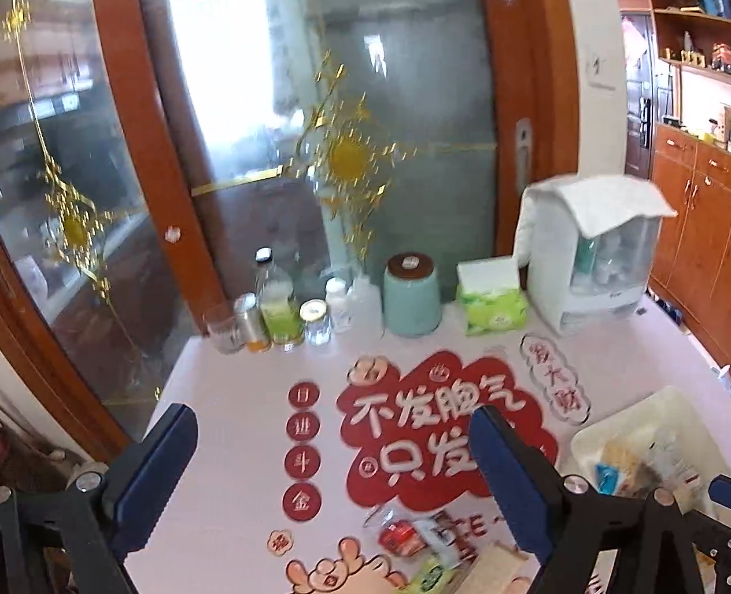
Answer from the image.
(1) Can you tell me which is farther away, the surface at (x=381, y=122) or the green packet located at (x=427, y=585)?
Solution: It would be the surface at (x=381, y=122).
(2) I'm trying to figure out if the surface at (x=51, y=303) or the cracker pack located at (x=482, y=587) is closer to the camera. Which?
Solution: The cracker pack located at (x=482, y=587) is nearer the lens.
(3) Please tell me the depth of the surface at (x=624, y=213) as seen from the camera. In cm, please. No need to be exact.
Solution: Around 47 centimetres.
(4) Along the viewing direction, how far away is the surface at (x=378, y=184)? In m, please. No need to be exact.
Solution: Approximately 0.64 metres.
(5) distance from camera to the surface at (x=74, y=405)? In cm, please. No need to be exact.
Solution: It's roughly 89 centimetres from the lens.
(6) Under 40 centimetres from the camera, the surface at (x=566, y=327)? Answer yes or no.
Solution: no
